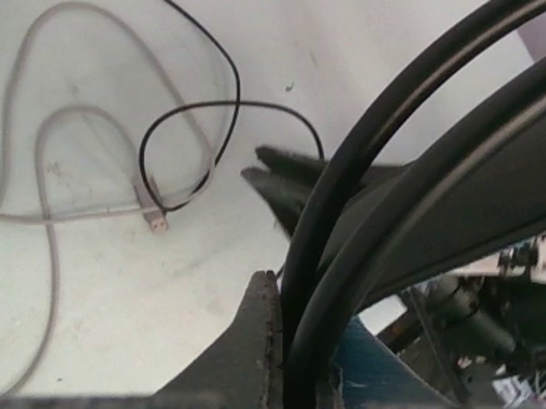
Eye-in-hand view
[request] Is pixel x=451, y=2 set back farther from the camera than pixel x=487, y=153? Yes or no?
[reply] Yes.
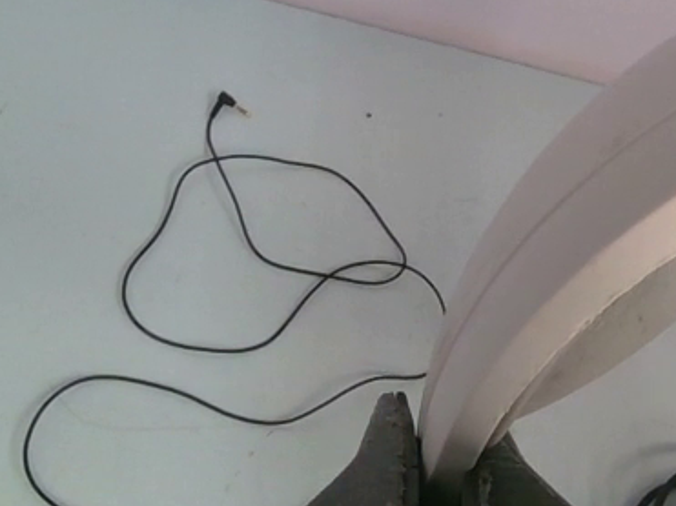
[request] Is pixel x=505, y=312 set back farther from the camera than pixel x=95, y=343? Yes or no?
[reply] No.
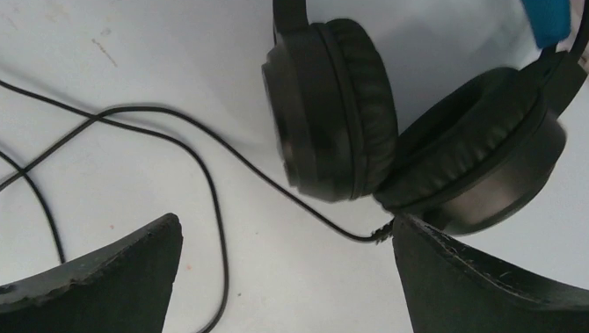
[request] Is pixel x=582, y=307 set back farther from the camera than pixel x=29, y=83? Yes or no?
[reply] No.
